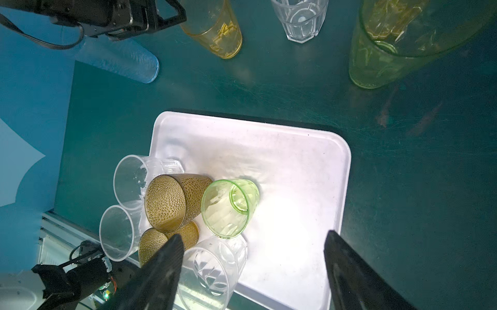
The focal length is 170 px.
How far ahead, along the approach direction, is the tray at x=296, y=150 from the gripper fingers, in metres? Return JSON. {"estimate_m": 0.185}
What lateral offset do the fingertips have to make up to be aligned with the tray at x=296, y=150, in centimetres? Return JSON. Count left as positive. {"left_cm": -7.9}
